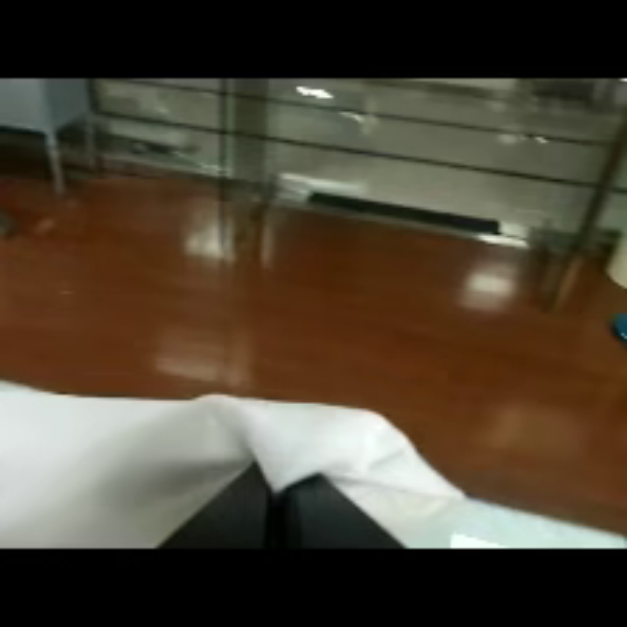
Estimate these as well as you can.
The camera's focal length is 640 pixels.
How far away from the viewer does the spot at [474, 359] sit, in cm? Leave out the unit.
104.0

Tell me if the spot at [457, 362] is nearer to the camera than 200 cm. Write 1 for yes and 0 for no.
1

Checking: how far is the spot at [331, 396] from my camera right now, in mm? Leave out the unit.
971

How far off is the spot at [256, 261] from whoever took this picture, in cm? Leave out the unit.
123.6

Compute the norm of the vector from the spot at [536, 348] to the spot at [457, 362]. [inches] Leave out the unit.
5.6

